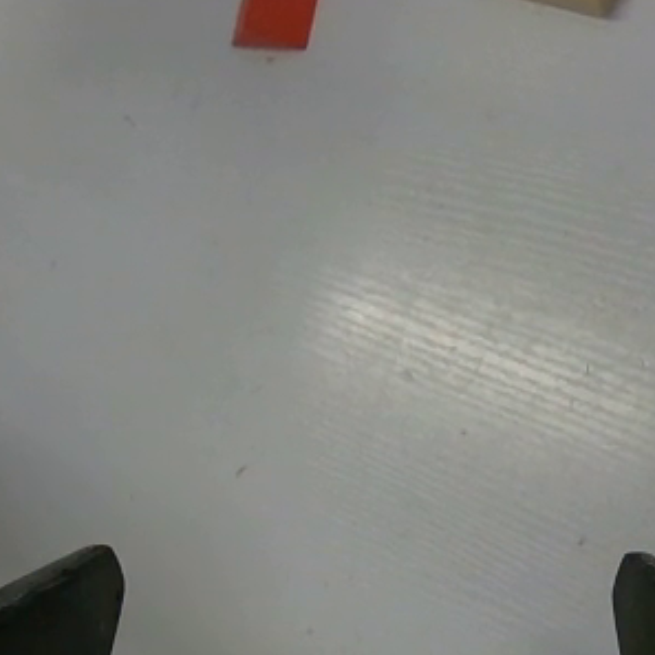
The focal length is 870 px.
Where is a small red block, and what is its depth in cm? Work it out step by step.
Position in the image: (276, 3)
Edges: (240, 0), (313, 16)
Apparent size = √((313 - 240)² + (16 - 0)²) = 75 px
Real size ≈ 3.2 cm
Depth = focal length × real size / apparent size = 870 × 3.2 / 75 = 37.1 cm
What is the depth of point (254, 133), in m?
0.37
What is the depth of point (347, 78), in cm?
35.6
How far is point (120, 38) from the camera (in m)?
0.41
